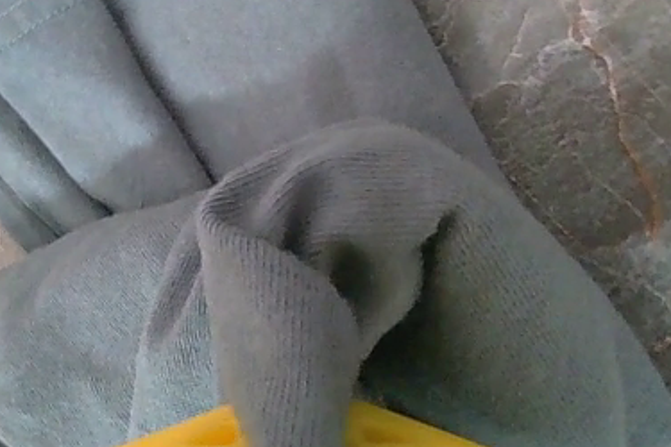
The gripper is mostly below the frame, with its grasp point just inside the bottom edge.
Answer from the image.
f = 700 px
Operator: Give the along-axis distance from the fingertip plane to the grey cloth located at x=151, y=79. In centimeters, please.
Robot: 9.0 cm from the fingertips.
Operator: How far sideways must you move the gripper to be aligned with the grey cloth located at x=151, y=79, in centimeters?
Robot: It comes to 3.6 cm to the left.
